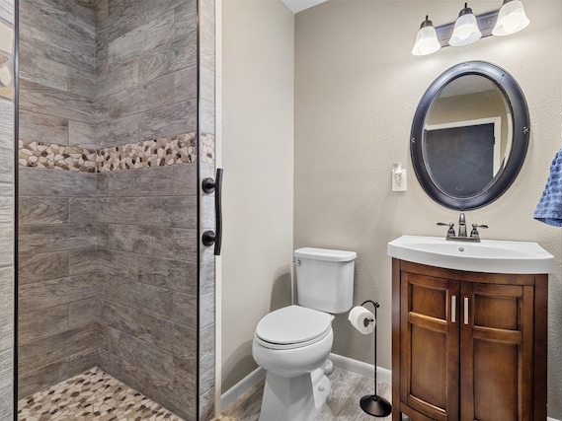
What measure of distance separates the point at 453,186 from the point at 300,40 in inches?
59.1

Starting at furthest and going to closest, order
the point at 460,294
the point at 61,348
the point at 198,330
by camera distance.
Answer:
the point at 61,348
the point at 198,330
the point at 460,294

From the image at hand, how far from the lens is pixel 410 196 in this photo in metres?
1.78

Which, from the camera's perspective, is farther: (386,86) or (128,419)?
(386,86)

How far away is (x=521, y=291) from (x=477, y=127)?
0.93 metres

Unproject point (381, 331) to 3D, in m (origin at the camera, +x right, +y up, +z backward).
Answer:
(0.64, -0.77, -1.88)

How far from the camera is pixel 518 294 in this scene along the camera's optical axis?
3.77ft

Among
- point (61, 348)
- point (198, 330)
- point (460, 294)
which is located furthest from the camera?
point (61, 348)

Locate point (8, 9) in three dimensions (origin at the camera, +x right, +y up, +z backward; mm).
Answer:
(-534, 395, -583)

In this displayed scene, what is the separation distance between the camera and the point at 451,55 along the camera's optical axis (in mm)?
1668

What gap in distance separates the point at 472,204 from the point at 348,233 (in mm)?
739

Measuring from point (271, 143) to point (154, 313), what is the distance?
4.10 ft

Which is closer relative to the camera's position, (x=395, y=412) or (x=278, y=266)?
(x=395, y=412)

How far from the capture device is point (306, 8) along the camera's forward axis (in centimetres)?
214

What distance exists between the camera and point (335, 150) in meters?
2.06

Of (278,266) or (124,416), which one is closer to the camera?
(124,416)

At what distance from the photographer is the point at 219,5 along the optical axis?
1.51 metres

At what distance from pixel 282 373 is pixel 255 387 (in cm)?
57

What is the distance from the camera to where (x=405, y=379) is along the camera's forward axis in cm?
139

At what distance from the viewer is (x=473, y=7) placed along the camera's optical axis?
1.60 meters

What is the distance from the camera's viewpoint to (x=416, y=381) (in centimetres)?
135

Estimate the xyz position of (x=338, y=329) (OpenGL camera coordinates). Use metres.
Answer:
(0.40, -0.84, -2.06)

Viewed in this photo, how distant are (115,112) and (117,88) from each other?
15cm
